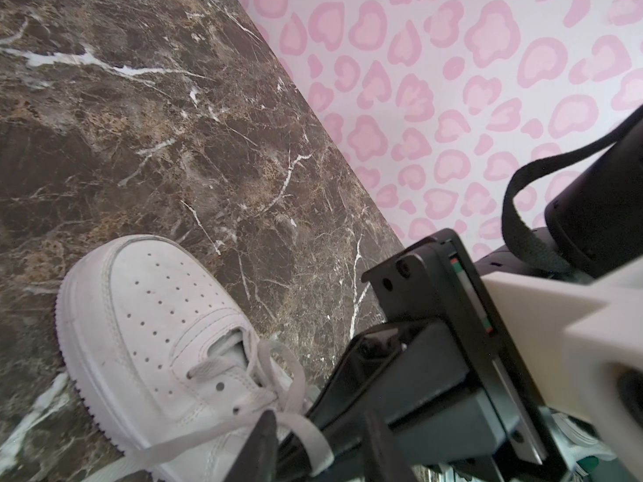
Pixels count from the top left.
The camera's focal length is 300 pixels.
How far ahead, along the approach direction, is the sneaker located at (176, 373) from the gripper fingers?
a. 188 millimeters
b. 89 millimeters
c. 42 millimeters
c. 42 millimeters
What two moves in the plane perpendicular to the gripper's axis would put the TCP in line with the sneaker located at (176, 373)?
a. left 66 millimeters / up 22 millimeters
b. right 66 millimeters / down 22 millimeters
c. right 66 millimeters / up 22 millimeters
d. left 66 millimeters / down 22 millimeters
d. left 66 millimeters / down 22 millimeters
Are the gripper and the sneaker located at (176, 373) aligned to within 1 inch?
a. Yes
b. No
b. No
